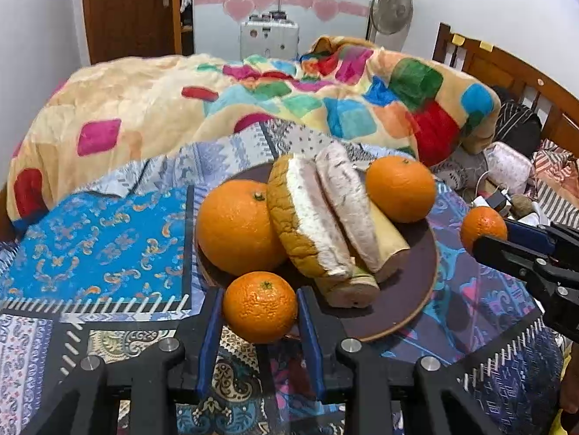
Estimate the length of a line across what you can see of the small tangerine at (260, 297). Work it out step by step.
Actual size ~ 3.1 cm
Edges: (260, 271), (260, 344)
Size in pixels = 344 - 271 = 73 px
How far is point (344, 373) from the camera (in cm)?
6.8
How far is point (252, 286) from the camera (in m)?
0.108
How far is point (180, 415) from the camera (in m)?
0.121
